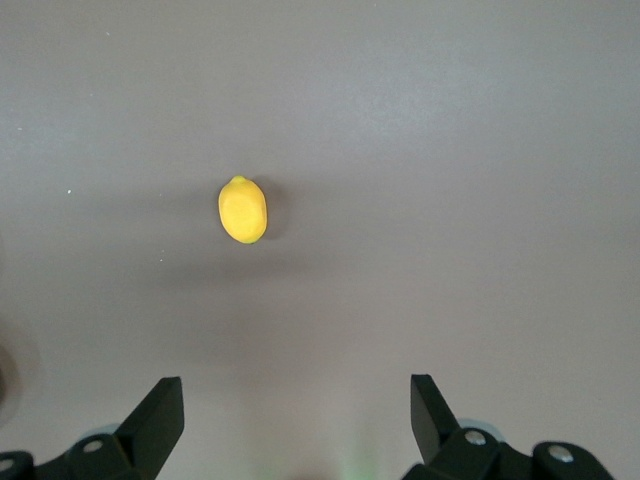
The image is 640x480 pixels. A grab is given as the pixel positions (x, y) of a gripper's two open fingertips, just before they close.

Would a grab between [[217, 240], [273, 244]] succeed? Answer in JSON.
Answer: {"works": false, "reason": "slips"}

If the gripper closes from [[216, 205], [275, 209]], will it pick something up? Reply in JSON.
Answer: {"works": true}

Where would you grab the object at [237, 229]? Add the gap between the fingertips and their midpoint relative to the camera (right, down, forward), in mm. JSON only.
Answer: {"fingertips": [[216, 210], [275, 209]], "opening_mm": 80, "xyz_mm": [-104, -43, 524]}

